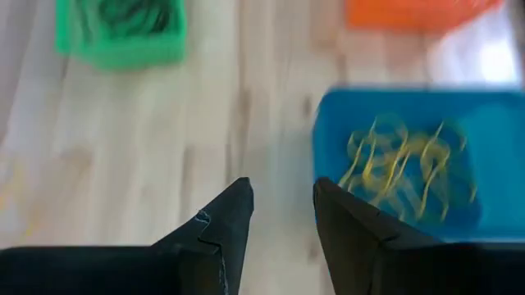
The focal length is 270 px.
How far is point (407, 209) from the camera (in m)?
0.258
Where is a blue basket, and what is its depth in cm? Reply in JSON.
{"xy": [487, 111], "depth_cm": 25.2}
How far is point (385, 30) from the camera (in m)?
0.314
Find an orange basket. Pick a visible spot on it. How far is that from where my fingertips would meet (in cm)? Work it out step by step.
Where the fingertips would meet: at (287, 190), depth ≈ 10.9 cm
Orange basket: at (422, 15), depth ≈ 28.3 cm
Forward = object depth − fingertip depth = 28.3 − 10.9 = 17.4 cm
Right of the fingertips ≈ 16.1 cm
Down from the fingertips ≈ -15.6 cm
Distance = √(forward² + right² + down²) = √(17.4² + 16.1² + (-15.6)²) = 28.4 cm
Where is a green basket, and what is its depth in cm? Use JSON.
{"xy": [139, 52], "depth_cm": 25.1}
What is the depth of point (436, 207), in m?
0.260
